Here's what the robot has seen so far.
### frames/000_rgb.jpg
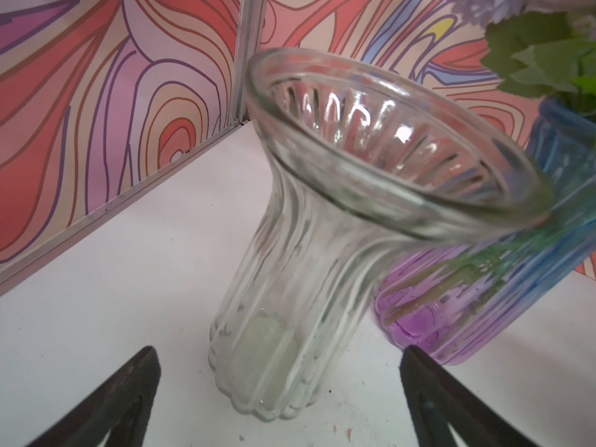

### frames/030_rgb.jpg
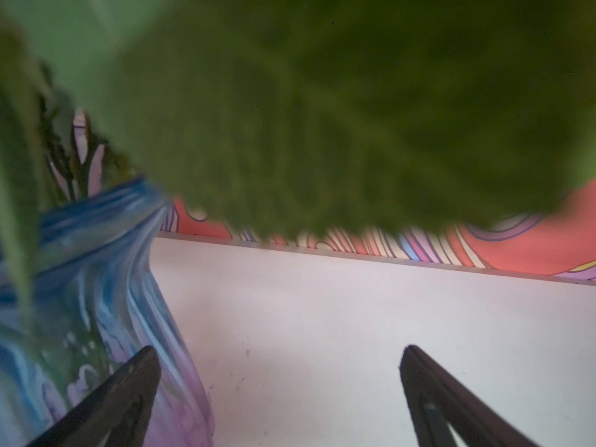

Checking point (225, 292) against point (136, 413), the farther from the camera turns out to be point (225, 292).
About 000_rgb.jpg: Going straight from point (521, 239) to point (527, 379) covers 22 cm.
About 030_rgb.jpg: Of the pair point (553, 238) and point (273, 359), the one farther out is point (553, 238).
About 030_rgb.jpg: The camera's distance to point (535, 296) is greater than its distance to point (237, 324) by 12 cm.
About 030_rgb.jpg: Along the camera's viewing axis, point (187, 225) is 42 cm out.
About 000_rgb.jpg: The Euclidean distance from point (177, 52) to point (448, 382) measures 44 cm.
